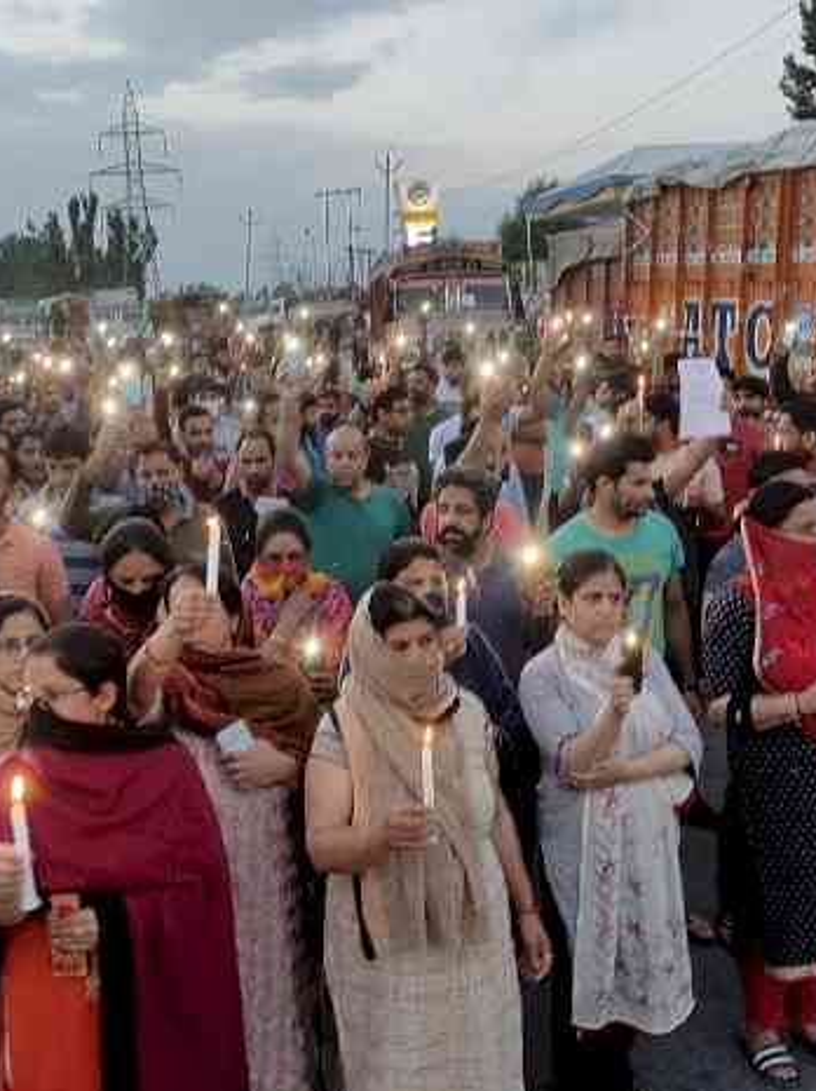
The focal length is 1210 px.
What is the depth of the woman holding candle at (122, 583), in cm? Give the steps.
Edges: (149, 519), (110, 630)
Real size ≈ 34.7 cm
Size in the image = √((149 - 110)² + (630 - 519)²) = 118 px
Depth = focal length · real size / size in the image = 1210 · 34.7 / 118 = 355.8 cm
